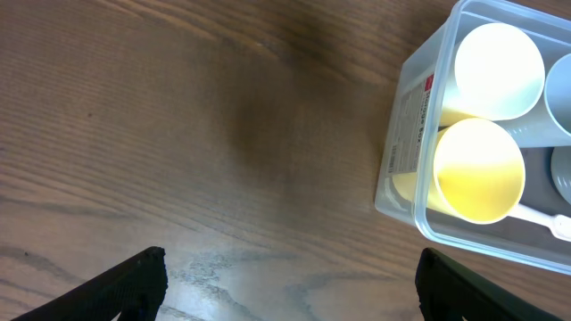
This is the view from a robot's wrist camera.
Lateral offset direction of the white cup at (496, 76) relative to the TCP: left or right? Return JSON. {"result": "right"}
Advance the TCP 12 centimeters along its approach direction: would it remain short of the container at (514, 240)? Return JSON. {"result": true}
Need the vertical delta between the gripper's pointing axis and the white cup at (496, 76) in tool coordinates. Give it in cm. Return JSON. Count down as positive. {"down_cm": -3.3}
